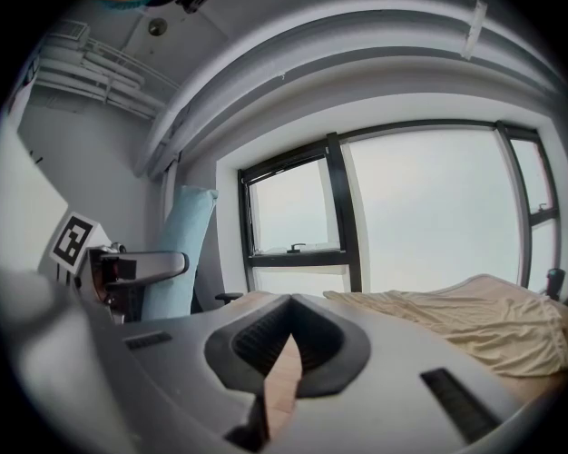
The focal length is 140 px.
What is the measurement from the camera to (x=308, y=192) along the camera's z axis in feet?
3.527

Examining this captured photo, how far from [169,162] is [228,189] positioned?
0.804m

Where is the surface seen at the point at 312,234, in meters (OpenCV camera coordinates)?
(0.225, 0.061, 1.061)

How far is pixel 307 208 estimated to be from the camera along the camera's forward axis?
108.4cm

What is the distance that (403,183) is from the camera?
75.0cm

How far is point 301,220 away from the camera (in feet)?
3.623

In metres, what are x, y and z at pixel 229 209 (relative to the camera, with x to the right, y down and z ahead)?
(-0.490, -0.157, 1.172)

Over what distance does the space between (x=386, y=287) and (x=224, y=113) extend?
5.830 ft

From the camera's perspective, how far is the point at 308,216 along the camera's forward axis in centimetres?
107.9

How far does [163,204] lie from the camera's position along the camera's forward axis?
122.5 centimetres

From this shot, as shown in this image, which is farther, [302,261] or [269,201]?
[269,201]

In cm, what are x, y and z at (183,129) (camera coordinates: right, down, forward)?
(-82.8, -79.4, 83.7)

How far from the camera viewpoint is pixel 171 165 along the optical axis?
4.041ft

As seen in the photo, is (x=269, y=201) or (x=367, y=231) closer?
(x=367, y=231)

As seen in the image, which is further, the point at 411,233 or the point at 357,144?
the point at 357,144

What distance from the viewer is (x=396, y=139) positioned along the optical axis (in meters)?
0.747

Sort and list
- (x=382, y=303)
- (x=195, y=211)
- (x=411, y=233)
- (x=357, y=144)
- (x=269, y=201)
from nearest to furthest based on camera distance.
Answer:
1. (x=195, y=211)
2. (x=382, y=303)
3. (x=411, y=233)
4. (x=357, y=144)
5. (x=269, y=201)

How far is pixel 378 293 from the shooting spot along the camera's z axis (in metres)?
0.543

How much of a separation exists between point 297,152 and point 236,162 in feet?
1.855

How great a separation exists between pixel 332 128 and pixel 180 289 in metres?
1.159

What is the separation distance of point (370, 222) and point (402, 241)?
0.856 feet

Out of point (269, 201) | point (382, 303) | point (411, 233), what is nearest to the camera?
point (382, 303)

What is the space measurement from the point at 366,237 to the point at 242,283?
42.70 inches
